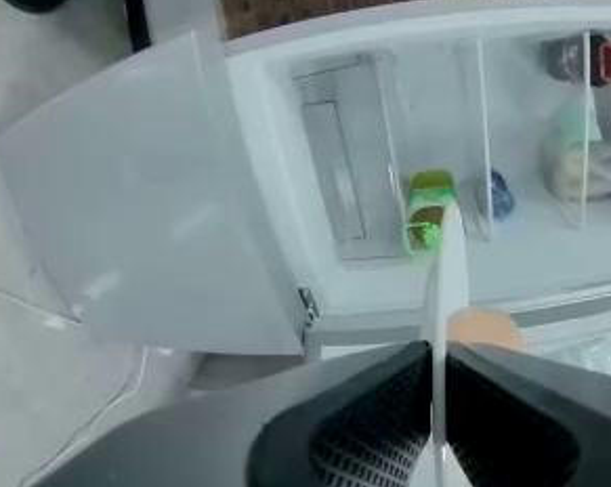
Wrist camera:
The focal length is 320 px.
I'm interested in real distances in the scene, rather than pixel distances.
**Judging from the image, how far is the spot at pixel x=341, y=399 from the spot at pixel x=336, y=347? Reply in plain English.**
Around 45.9 cm.

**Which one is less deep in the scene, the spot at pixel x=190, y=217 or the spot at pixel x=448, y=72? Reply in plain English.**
Closer: the spot at pixel x=190, y=217

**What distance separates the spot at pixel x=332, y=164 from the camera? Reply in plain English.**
That's 55.5 cm.

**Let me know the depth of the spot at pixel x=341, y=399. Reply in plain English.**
7.5 cm or so.

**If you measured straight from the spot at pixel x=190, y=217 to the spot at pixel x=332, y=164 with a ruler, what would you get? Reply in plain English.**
It comes to 24.4 cm.

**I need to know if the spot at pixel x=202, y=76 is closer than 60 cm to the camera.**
Yes.

